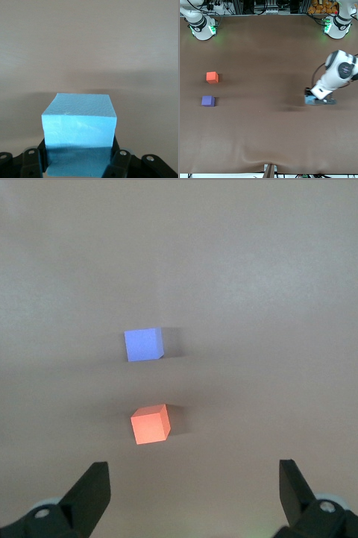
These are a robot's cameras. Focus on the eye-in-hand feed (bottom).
Project the fingertip-to-purple block at x=142, y=345 vector onto the approach axis: how long is it? [centimeters] Number only. Answer: 40.7
In this picture, the orange block at x=150, y=423 is left of the gripper or right? Answer: left
Left or right of the claw is the purple block at x=142, y=345? Answer: left
depth of the orange block at x=150, y=423
[centimeters] Number only. Answer: 59.1
Check the wrist cam and decide if the hand goes up or down to aim at the purple block at x=142, y=345. Answer: up
